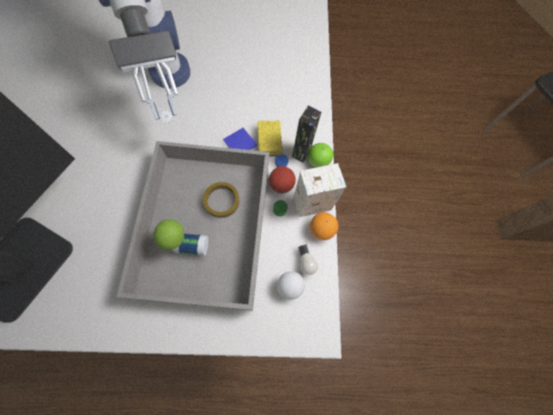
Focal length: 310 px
The sponge at pixel 270,137 vs the box at pixel 318,189, which is nearer the lens?
the box
what depth is the bulb at pixel 307,261 at
about 772 millimetres
Estimate the distance from the camera to point 187,244.
about 763 millimetres
camera to the bottle at pixel 193,245 distance pls
about 763 millimetres
Would you say point 18,174 or point 109,194 is farther from the camera?
point 109,194
Determine the distance from the bottle at pixel 193,245 to the sponge at pixel 270,137.
about 372 millimetres
Report the depth value at point 129,284.
about 728 millimetres
Are the camera and point 191,290 separated by more than 1900 millimetres? (Y/N)
N
